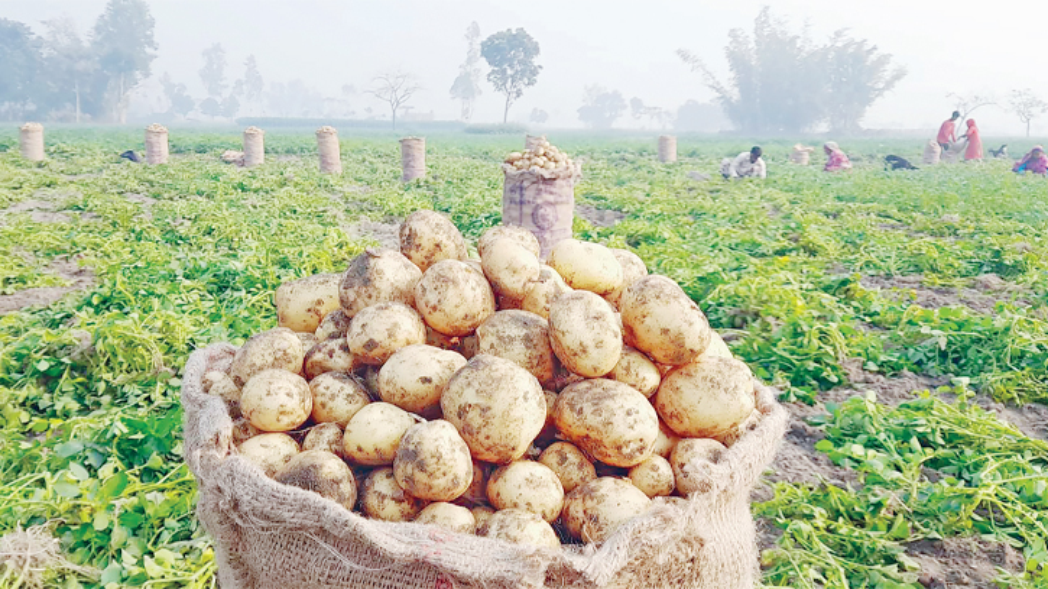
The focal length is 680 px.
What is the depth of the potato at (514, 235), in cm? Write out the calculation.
Edges: (477, 243), (539, 242)
Actual size ≈ 25.4 cm
Apparent size = √((539 - 477)² + (243 - 242)²) = 62 px
Depth = focal length × actual size / apparent size = 680 × 25.4 / 62 = 278.6 cm
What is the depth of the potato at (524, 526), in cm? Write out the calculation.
Edges: (481, 526), (560, 544)
Actual size ≈ 21.8 cm
Apparent size = √((560 - 481)² + (544 - 526)²) = 81 px
Depth = focal length × actual size / apparent size = 680 × 21.8 / 81 = 183.0 cm
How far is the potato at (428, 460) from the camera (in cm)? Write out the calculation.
Edges: (432, 420), (432, 501)
Actual size ≈ 22.7 cm
Apparent size = 501 - 420 = 81 px
Depth = focal length × actual size / apparent size = 680 × 22.7 / 81 = 190.6 cm
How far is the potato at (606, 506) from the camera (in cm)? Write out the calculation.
Edges: (568, 532), (636, 486)
Actual size ≈ 23.8 cm
Apparent size = √((636 - 568)² + (532 - 486)²) = 82 px
Depth = focal length × actual size / apparent size = 680 × 23.8 / 82 = 197.4 cm
